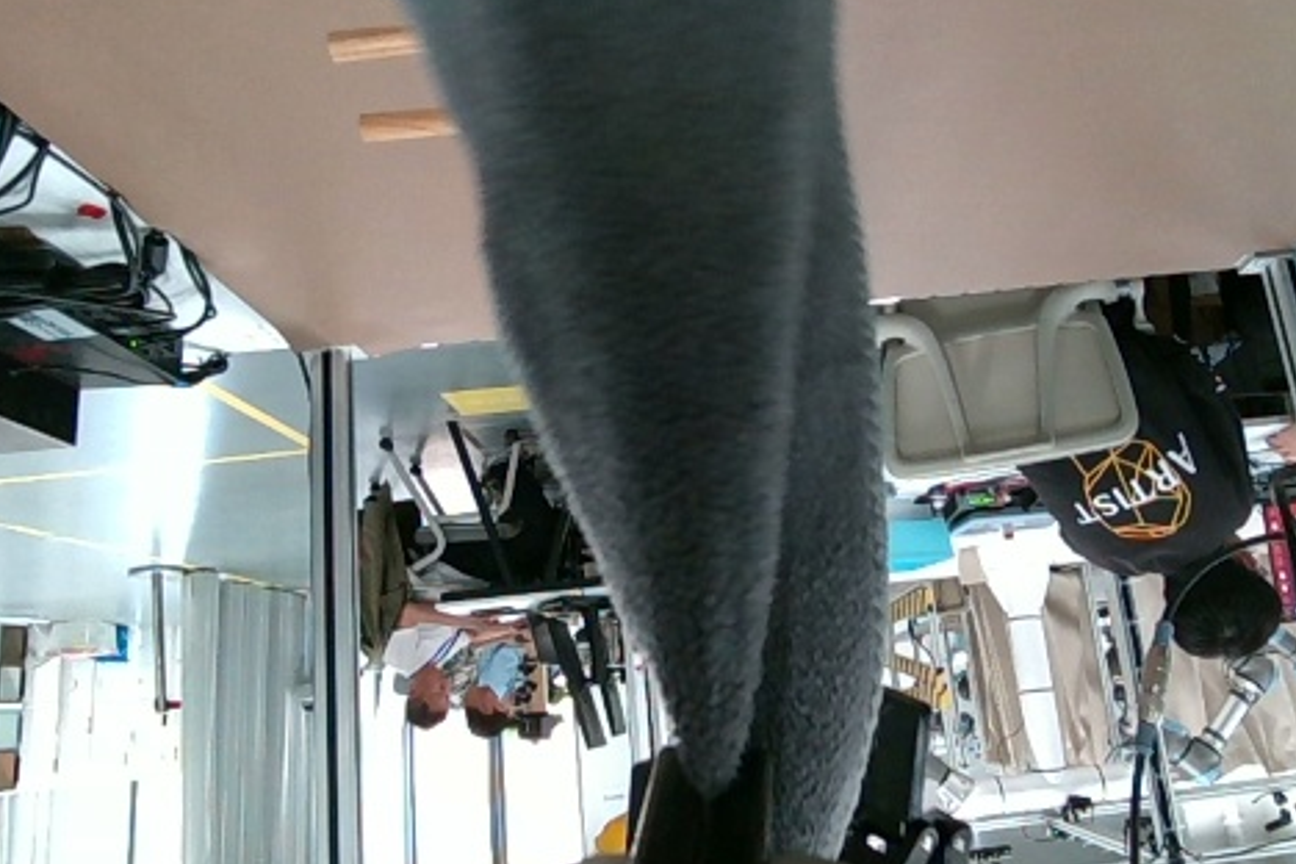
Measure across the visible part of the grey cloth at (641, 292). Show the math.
Real size ≈ 5.6 cm
Opposite edges: (499, 308), (862, 269)
Size in pixels = sqrt((862 - 499)^2 + (308 - 269)^2) = 365 px
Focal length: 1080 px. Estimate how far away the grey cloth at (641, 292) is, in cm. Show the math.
Distance from the camera = focal length * real size / size in pixels = 1080 * 5.6 / 365 = 16.6 cm
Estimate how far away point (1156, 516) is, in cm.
170.1
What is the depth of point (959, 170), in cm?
95.3
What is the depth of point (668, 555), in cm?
15.0
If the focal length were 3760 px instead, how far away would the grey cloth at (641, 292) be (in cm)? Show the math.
Distance from the camera = focal length * real size / size in pixels = 3760 * 5.6 / 365 = 57.7 cm
